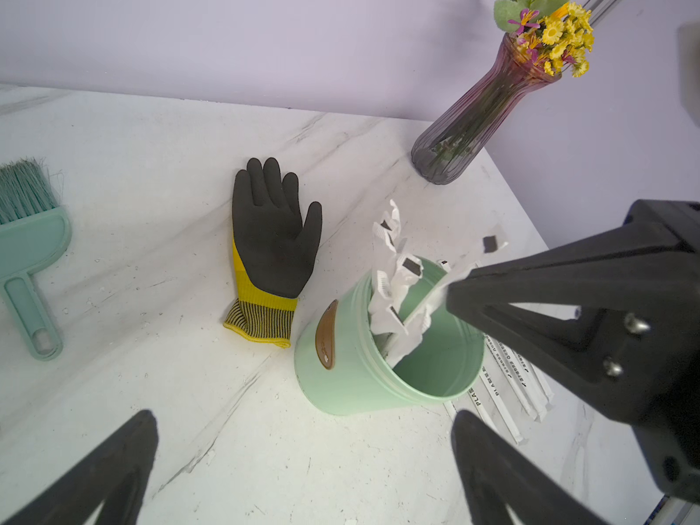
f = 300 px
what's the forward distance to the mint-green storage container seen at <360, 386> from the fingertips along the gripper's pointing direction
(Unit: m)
~0.096 m

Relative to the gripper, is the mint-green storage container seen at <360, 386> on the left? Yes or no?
no

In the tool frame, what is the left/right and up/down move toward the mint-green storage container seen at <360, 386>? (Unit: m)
right by 0.039 m and down by 0.092 m

